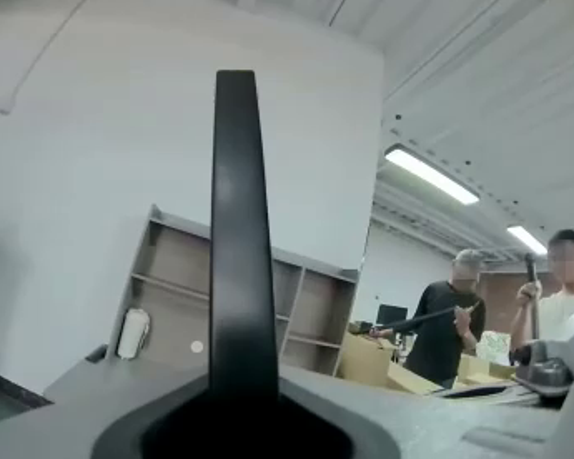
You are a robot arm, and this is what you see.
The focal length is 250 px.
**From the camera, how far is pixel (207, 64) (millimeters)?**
approx. 1136 millimeters

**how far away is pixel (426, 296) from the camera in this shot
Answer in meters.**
approx. 1.88 meters

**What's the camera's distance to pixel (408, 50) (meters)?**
approx. 1.61 meters

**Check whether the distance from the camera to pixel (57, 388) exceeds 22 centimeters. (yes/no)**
yes

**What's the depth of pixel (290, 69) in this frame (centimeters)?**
approx. 130 centimeters

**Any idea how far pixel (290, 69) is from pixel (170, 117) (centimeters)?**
approx. 73 centimeters

